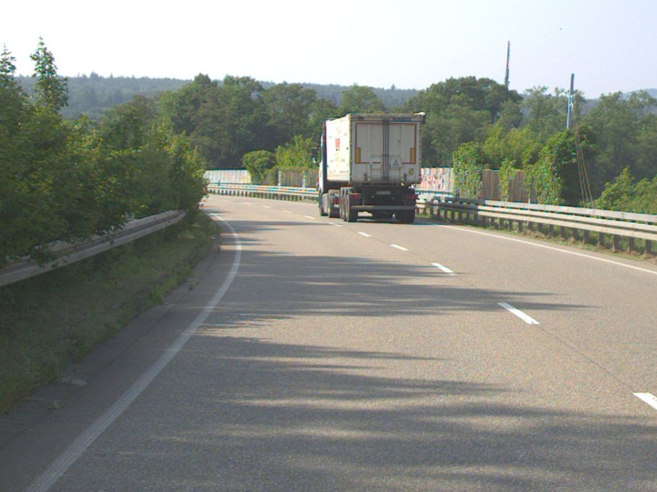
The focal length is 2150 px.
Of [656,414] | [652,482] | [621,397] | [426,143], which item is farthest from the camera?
[426,143]

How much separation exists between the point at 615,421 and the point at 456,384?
105 inches

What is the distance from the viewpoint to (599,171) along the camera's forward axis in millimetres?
77682

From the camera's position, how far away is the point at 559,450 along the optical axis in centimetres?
1219

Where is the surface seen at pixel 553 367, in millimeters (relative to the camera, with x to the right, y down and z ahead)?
(1867, 1006, 17832)

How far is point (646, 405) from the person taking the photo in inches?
586

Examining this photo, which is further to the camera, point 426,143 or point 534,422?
point 426,143

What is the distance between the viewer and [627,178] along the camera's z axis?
75548 millimetres

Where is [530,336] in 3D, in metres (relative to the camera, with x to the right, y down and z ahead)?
(2.00, 0.89, 21.27)

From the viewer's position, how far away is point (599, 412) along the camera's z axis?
14311 mm

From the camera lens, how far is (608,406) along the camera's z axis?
14.7m

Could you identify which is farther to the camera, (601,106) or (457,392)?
(601,106)

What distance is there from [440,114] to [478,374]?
55868mm

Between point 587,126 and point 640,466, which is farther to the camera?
point 587,126

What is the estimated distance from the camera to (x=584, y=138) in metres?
77.8

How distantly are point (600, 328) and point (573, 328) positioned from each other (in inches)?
23.0

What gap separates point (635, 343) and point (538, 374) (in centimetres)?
364

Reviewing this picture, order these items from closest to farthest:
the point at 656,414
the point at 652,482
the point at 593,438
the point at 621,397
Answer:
the point at 652,482
the point at 593,438
the point at 656,414
the point at 621,397

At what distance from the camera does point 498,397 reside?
15.2 metres

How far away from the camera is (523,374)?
55.9 feet

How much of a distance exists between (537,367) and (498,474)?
21.8 ft

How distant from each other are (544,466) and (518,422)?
2.05 metres

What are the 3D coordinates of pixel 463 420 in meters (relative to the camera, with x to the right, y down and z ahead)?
(0.86, 1.11, 13.70)
